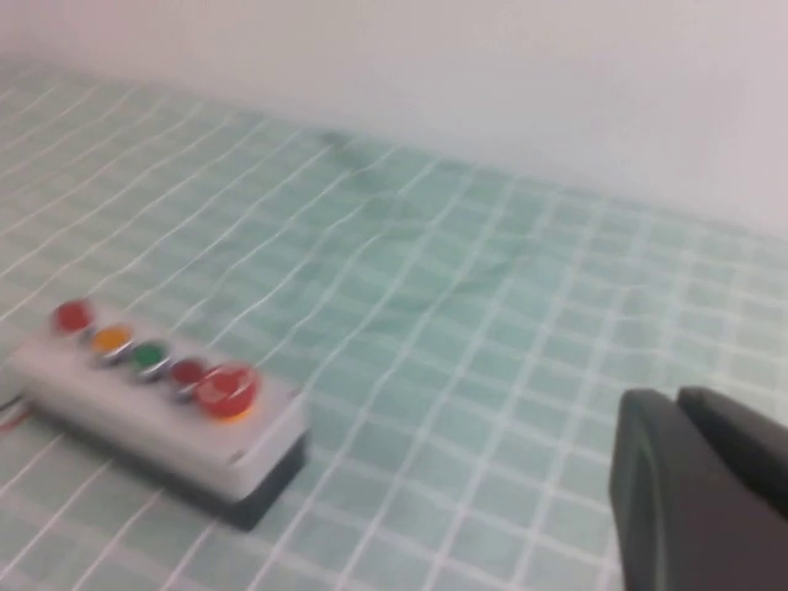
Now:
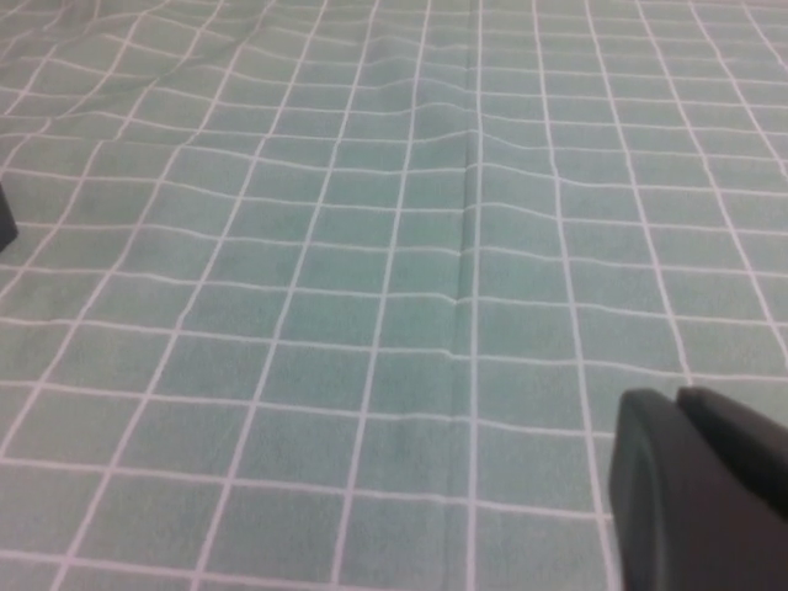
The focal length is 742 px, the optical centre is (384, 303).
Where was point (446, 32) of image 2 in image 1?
[706, 290]
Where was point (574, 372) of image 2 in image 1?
out of view
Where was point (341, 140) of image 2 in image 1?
[585, 413]
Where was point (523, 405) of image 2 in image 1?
out of view
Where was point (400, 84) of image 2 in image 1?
[651, 352]
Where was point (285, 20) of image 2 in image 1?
[551, 247]
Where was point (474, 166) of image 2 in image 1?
hidden
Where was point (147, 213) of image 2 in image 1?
[408, 465]
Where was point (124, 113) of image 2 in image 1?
[403, 340]
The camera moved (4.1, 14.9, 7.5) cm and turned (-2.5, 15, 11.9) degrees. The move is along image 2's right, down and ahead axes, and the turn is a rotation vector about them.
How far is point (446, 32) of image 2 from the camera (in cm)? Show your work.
In image 1: (706, 290)
Lens distortion: small
With the camera's turn undone = (706, 290) rotated by (2.5, -15, -11.9) degrees = (484, 217)
Disparity in y = 217 - 32 = 185 px
Pixels from centre = 217 - 303 = -86 px
Depth = (focal length · move down - pixels from centre · move ahead) / disparity = (742 · 14.9 - (-86) · 7.5) / 185 = (11055.8 - (-645)) / 185 = 11700.8 / 185 = 63.2 cm
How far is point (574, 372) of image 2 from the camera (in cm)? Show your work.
In image 1: out of view, so can't triangulate
Estimated depth ≈ 33.9 cm
